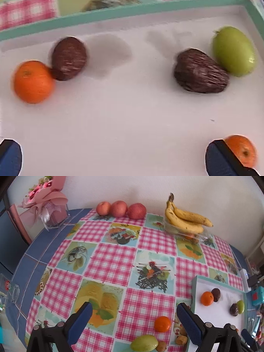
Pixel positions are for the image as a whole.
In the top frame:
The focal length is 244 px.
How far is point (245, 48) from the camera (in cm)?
19.4
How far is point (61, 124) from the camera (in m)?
0.21
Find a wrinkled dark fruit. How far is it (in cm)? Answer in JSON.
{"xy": [199, 71], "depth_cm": 19.2}
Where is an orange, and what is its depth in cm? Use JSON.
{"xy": [241, 150], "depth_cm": 16.1}
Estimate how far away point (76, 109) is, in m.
0.21
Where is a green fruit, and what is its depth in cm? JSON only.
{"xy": [234, 50], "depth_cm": 19.6}
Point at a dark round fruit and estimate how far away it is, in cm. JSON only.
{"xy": [69, 58], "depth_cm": 20.1}
